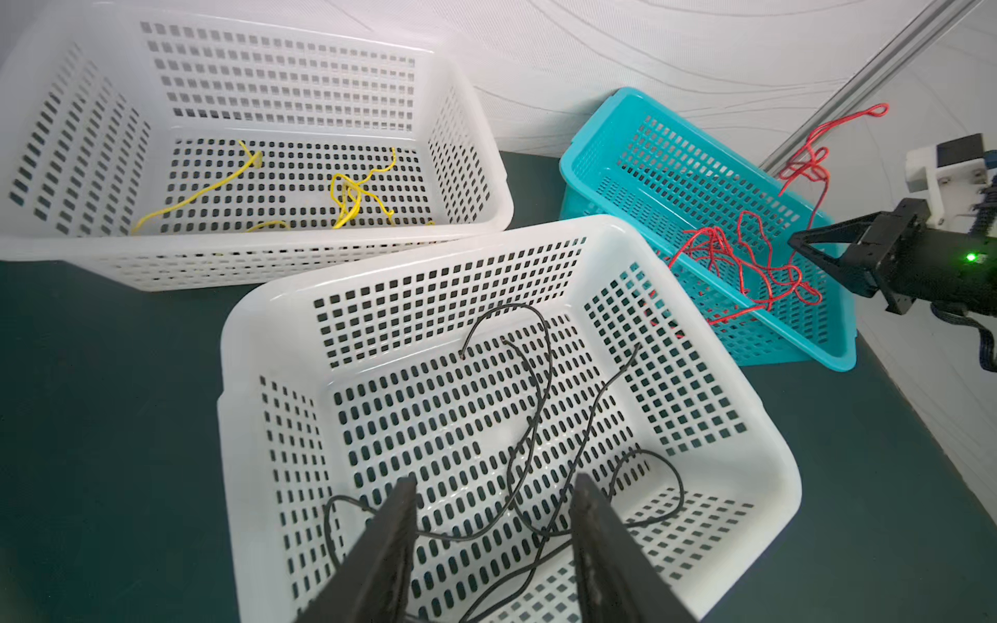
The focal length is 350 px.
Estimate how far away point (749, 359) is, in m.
0.404
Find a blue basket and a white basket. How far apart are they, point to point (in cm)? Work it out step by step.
Blue basket: at (645, 170), depth: about 54.9 cm
White basket: at (354, 403), depth: about 29.4 cm
Offset across the image: about 44.9 cm
Depth offset = 54.9 - 29.4 = 25.5 cm
Total distance = sqrt(offset across the image^2 + depth offset^2) = sqrt(44.9^2 + 25.5^2) = 51.6 cm
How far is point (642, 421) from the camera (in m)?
0.347
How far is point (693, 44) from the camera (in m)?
0.465
